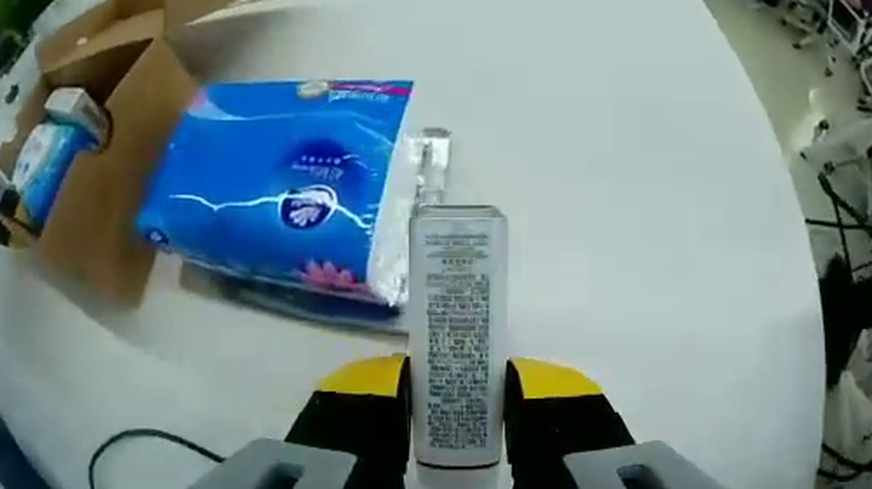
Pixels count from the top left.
> how far away is the white table at pixel <594, 86> from the camera in this shot
I need it in inches.
about 9.5 inches
> What would you say the width of the bottle at pixel <458, 333> is (inches)?
about 1.1 inches
> What's the distance between the bottle at pixel <458, 333> and the white table at pixel <594, 86> (inches)?
about 8.5 inches
> Can you tell how far the bottle at pixel <458, 333> is from the camera (inches)?
about 3.7 inches
